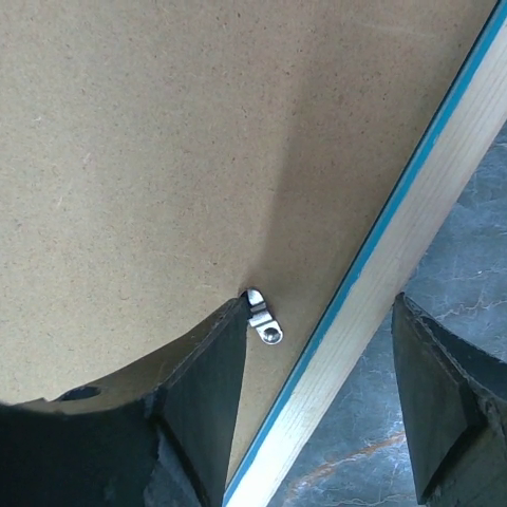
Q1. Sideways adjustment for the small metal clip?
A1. For the small metal clip: 19 millimeters left.

